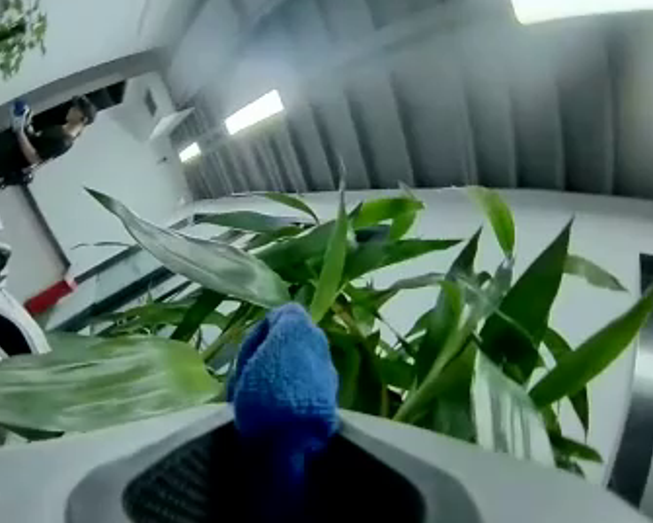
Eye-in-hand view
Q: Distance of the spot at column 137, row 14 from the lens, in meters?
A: 2.263
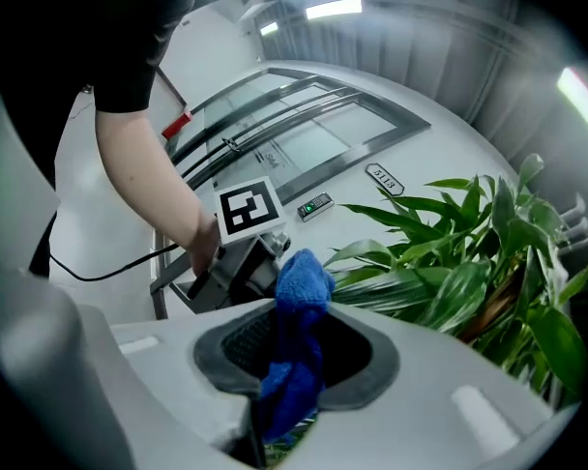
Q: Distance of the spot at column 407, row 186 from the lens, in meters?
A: 0.668
